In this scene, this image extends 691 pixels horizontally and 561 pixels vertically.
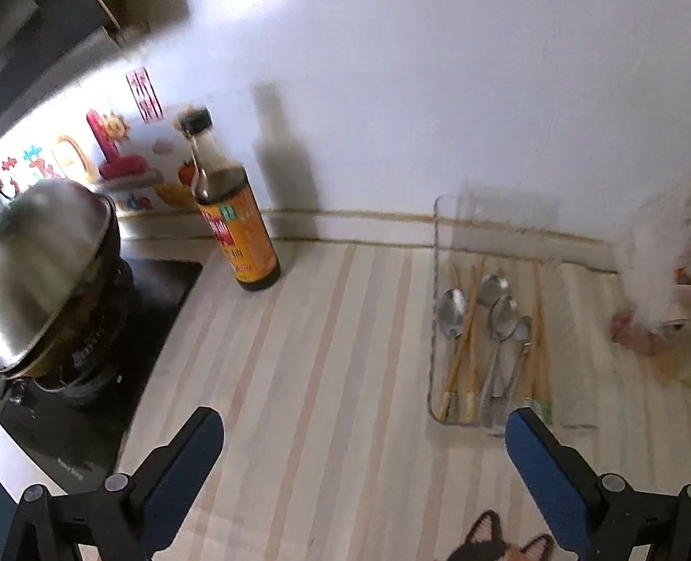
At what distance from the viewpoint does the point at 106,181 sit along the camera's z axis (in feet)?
1.583

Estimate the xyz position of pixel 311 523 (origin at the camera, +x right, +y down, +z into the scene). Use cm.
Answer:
(-3.5, 22.0, 25.7)

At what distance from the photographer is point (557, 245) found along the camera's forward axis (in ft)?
1.277

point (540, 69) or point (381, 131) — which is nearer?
point (540, 69)

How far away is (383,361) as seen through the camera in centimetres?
35.7

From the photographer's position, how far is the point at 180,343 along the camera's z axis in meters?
0.404

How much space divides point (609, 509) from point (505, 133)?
0.351m

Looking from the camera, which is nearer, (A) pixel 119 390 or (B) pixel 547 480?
(B) pixel 547 480

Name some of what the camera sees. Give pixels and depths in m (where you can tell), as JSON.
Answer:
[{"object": "lidded steel pot", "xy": [37, 276]}, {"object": "clear plastic tray", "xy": [438, 242]}, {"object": "dark sauce bottle", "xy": [233, 221], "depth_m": 0.349}]

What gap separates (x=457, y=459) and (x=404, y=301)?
7.57 inches

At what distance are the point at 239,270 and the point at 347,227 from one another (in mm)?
153

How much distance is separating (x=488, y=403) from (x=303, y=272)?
0.278 meters

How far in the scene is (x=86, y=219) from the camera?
0.324m

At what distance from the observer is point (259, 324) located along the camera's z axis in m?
0.406

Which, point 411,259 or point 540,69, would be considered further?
point 411,259

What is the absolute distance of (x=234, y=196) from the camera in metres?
0.333

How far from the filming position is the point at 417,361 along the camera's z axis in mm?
351

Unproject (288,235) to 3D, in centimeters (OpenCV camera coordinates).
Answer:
(-8.3, -6.6, 49.3)
